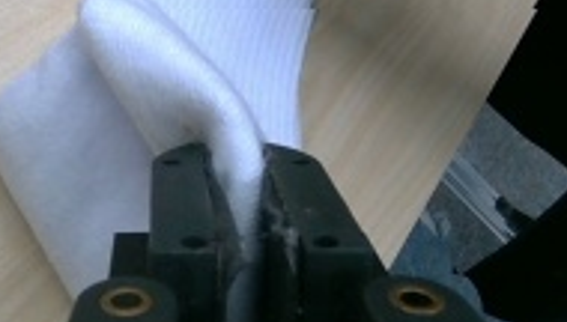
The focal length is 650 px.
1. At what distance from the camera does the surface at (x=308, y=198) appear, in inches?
~4 inches
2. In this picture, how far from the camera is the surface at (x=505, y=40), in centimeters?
~34 centimeters
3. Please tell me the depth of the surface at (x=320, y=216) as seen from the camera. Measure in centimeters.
~9 centimeters
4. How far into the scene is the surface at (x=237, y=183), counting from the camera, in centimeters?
~11 centimeters
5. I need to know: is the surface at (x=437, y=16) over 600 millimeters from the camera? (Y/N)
N
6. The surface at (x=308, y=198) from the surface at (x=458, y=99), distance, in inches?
~8 inches
